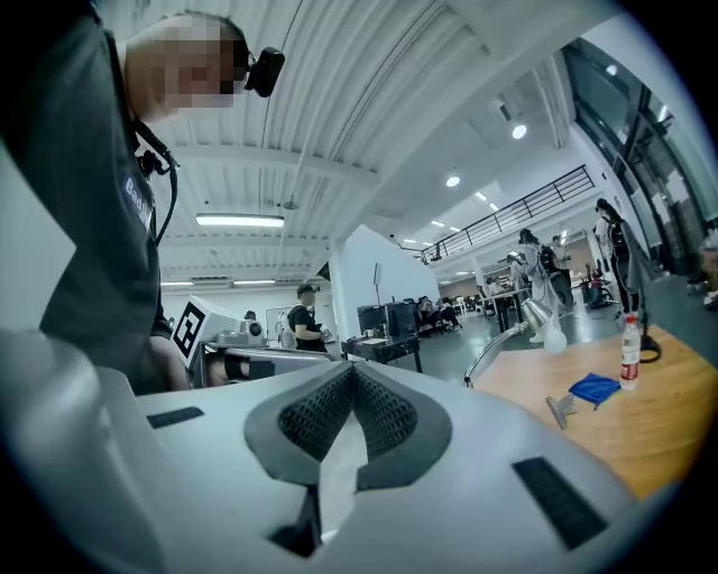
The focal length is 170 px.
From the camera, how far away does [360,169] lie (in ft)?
6.148

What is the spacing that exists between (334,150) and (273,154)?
0.653 m

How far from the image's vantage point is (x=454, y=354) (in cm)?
231.3

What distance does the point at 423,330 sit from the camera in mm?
4054

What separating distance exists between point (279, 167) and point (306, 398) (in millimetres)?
2040

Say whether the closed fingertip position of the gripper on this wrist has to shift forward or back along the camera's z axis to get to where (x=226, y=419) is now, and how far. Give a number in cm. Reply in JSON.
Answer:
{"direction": "back", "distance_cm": 6.5}

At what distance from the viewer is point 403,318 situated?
3766 mm

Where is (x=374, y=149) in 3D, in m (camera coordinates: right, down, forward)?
(0.189, -1.508, 1.626)

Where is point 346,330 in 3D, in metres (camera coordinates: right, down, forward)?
(-0.211, 0.879, 3.064)

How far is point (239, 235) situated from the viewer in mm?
2791

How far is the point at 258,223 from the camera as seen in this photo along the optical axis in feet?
6.648

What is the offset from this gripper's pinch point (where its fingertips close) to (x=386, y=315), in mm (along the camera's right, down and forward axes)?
(615, 637, 3380)

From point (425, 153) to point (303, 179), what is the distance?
4.804ft

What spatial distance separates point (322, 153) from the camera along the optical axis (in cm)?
156.4

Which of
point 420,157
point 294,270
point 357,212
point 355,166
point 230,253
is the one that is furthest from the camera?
point 294,270

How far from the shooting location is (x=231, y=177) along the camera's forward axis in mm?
1529

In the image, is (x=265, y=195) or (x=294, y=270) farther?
(x=294, y=270)

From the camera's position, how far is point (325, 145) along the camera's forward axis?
58.08 inches

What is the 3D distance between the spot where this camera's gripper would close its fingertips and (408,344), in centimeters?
175.2

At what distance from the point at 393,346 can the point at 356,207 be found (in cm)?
199.1

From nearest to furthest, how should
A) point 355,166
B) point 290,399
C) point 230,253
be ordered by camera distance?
point 290,399, point 355,166, point 230,253

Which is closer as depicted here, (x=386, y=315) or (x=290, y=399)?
(x=290, y=399)

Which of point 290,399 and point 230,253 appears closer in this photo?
point 290,399

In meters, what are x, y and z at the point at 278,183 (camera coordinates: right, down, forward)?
(-0.988, -1.252, 1.843)

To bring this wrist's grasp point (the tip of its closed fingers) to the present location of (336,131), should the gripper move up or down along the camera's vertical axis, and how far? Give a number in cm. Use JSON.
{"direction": "up", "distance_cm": 154.1}

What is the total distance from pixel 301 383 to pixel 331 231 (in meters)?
3.451

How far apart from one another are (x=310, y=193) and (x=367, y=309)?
90.03 inches
